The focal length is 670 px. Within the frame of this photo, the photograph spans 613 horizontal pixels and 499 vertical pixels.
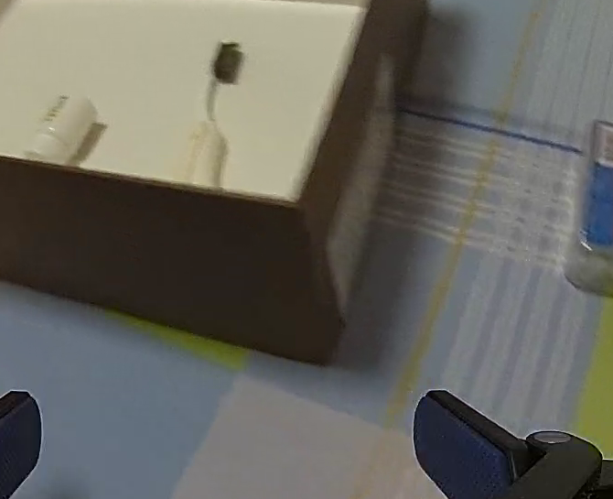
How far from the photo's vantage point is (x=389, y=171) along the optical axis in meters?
0.33

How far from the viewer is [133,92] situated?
39.6cm

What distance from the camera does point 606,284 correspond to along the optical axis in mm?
276

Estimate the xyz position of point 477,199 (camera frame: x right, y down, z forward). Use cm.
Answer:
(8.1, -2.3, 31.8)

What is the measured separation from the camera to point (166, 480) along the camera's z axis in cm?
26.0

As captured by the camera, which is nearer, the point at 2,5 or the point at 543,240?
the point at 543,240

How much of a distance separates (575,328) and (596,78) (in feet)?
0.52

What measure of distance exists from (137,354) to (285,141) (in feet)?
0.45

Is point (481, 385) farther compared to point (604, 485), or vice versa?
point (481, 385)

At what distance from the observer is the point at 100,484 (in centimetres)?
26.1

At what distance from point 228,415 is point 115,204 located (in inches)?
4.05

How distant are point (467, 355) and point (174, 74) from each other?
241 millimetres

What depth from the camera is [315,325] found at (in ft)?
0.82

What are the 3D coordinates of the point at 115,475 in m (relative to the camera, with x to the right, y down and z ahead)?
(-0.076, 0.093, 0.264)

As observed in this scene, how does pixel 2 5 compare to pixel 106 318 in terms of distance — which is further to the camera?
pixel 2 5

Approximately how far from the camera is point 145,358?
0.29 meters

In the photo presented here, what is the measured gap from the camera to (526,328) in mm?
277

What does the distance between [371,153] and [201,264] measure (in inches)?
3.52

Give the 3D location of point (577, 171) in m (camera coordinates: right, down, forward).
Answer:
(0.135, -0.037, 0.321)

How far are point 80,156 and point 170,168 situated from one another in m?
0.06

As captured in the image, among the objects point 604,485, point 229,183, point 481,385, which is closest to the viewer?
point 604,485

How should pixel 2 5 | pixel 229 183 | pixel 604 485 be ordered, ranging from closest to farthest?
1. pixel 604 485
2. pixel 229 183
3. pixel 2 5

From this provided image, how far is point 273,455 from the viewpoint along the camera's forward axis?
26.2 cm
